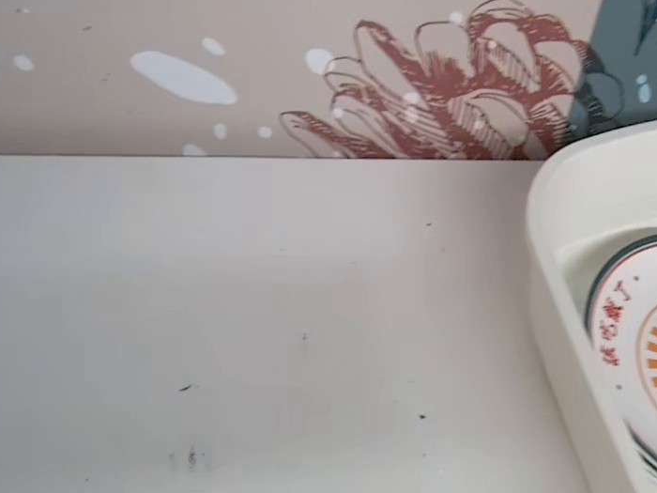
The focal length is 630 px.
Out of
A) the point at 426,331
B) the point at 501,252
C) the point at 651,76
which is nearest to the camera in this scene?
the point at 426,331

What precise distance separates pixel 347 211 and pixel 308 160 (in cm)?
7.0

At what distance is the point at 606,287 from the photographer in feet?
1.24

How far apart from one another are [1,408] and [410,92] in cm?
31.4

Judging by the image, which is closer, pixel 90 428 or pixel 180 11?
pixel 90 428

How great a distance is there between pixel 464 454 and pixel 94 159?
31.7 centimetres

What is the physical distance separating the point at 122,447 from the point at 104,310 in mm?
86

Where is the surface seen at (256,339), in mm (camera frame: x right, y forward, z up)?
(-39, 392, -54)

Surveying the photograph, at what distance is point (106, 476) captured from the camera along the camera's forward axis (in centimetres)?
34.4

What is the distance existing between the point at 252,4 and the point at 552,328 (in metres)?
0.27

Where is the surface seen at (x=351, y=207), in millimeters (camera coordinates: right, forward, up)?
(20, 457, 24)

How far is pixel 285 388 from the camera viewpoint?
36.9 centimetres

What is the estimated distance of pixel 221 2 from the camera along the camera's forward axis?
42.9 centimetres

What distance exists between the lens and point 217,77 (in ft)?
1.52

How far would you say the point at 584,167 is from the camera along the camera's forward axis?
1.234 feet

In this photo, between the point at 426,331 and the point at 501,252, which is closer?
the point at 426,331

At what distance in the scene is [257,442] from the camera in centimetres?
35.0

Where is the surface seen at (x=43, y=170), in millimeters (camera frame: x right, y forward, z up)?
(-183, 477, 43)

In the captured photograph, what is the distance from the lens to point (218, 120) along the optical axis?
0.49 m

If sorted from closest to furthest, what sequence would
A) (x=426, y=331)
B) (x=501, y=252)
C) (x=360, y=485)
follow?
(x=360, y=485) → (x=426, y=331) → (x=501, y=252)

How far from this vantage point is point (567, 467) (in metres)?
0.33

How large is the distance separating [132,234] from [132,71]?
10.0 cm
